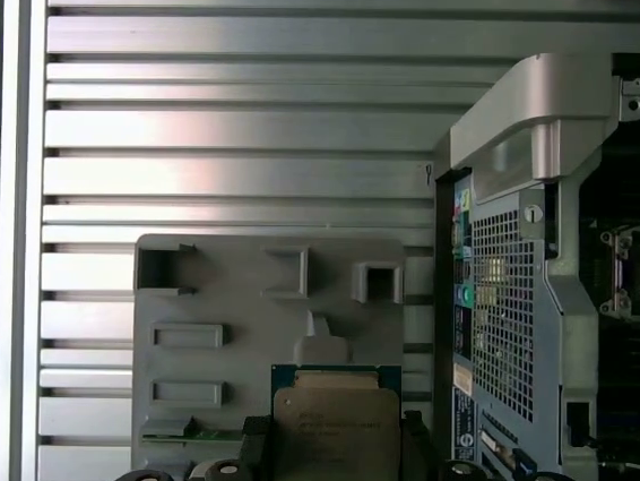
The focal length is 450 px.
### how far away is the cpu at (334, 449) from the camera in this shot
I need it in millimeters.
About 148 millimeters.

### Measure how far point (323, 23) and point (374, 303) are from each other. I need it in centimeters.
About 23.8 centimeters.

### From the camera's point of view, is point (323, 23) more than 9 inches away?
Yep.

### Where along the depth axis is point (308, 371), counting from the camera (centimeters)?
About 16.7 centimeters.

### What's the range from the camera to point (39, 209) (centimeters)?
About 36.8 centimeters.

